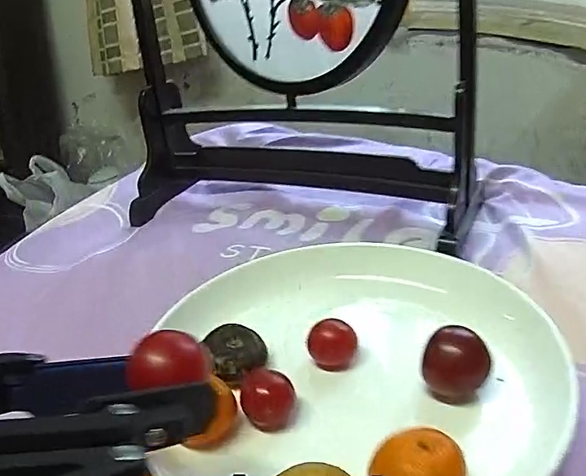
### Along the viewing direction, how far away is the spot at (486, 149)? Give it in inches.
40.3 in

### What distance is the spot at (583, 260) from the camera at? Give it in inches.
14.6 in

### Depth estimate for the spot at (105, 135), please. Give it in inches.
59.4 in

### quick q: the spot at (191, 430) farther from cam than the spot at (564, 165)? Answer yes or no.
no

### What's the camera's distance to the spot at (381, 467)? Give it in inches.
7.8 in

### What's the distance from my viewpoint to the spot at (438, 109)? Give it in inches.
40.7 in

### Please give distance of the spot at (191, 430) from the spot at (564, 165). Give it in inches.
40.3 in

